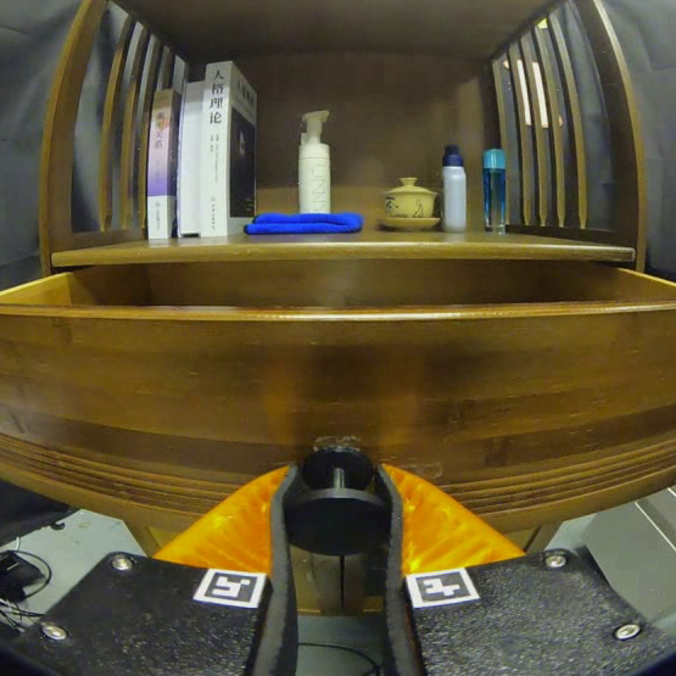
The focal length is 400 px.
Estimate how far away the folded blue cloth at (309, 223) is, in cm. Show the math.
True size ≈ 14.0 cm
Endpoints: (248, 225), (362, 223)
Apparent size = √((362 - 248)² + (225 - 223)²) = 114 px
Distance = focal length · true size / apparent size = 400 · 14.0 / 114 = 49.1 cm
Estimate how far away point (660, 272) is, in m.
0.851
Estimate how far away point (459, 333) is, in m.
0.140
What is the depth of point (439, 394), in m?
0.145
